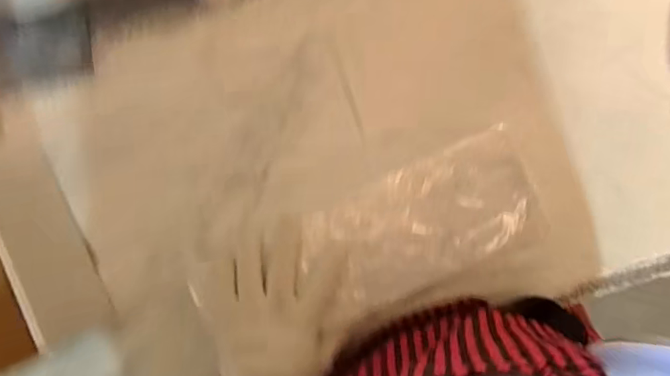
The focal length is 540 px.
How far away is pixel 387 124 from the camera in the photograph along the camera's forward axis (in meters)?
0.52

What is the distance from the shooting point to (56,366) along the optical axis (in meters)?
0.60

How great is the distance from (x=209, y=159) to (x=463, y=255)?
10.48 inches

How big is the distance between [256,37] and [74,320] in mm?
330

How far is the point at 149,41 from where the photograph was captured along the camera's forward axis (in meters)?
0.56

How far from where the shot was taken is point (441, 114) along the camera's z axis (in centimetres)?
51.9

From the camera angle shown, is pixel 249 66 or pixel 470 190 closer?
pixel 470 190

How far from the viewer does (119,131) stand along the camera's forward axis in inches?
21.99

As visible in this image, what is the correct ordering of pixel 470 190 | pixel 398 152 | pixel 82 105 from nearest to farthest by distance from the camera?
1. pixel 470 190
2. pixel 398 152
3. pixel 82 105

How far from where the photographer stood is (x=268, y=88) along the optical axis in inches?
21.12

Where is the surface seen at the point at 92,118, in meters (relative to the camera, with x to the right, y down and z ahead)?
(-0.255, -0.073, 0.569)

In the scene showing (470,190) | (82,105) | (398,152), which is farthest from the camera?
(82,105)

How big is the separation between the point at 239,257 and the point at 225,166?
0.360 ft

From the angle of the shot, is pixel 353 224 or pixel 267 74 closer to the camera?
pixel 353 224

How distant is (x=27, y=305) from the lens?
0.47 meters

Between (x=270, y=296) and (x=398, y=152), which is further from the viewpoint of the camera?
(x=398, y=152)

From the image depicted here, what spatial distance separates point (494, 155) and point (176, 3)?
0.36 meters

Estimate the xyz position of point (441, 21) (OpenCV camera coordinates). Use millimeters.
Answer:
(104, -162, 516)

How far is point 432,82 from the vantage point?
51.9 centimetres

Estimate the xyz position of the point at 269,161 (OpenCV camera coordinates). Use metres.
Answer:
(-0.065, -0.027, 0.538)

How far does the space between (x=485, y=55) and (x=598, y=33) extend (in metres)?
0.10

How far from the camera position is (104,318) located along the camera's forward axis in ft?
1.86

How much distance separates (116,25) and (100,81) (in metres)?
0.06
